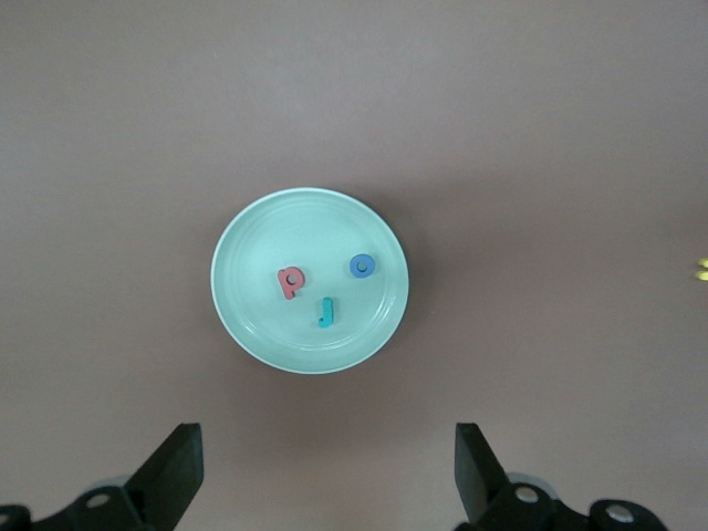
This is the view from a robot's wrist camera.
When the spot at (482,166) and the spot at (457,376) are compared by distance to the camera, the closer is the spot at (482,166).
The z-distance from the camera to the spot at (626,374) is 50 cm.
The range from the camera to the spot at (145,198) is 42 cm.
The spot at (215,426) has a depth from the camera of 50 cm.
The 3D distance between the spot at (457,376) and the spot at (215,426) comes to 29 cm.
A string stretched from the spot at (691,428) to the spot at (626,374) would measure 12 cm.
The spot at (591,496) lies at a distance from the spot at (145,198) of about 64 cm.
